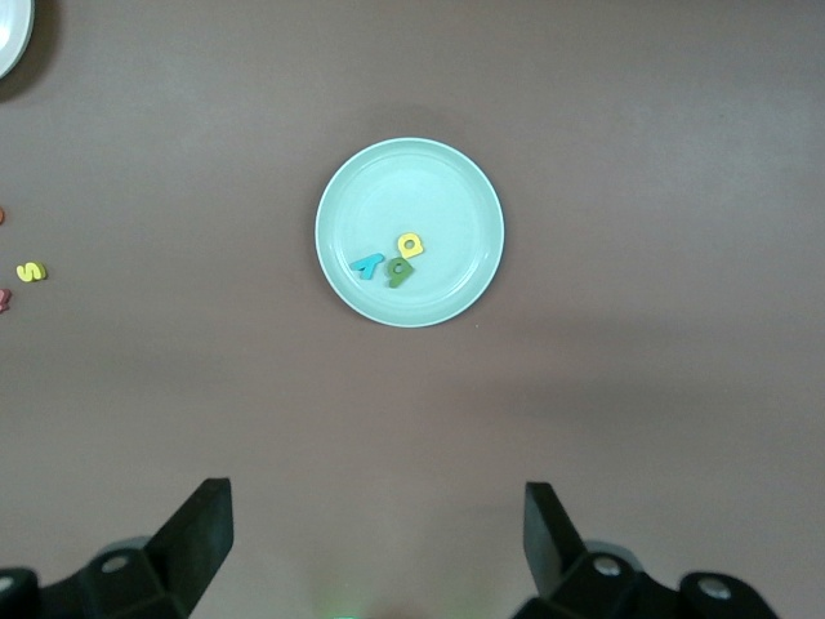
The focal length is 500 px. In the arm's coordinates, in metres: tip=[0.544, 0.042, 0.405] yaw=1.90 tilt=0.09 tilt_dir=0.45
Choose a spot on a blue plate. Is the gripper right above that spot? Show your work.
Blue plate: pixel (402, 186)
Where the gripper would land: (398, 292)
Gap right in the picture ≈ 0.007 m
Gap up in the picture ≈ 0.115 m
Picture right, in the arm's axes = (cos(yaw), sin(yaw)) = (cos(1.90), sin(1.90)) = (-0.323, 0.946)
Picture up, in the arm's axes = (-sin(yaw), cos(yaw)) = (-0.946, -0.323)
Move = gap right × picture right + gap up × picture up = 0.007 × (-0.323, 0.946) + 0.115 × (-0.946, -0.323) = (-0.111, -0.031) m
Goal = tip + move = (0.544, 0.042) + (-0.111, -0.031) = (0.433, 0.011) m
Length of the move = √((-0.111)² + (-0.031)²) = 0.115 m
Lined up (within 0.02 m)? 0.115 ≥ 0.02, so no
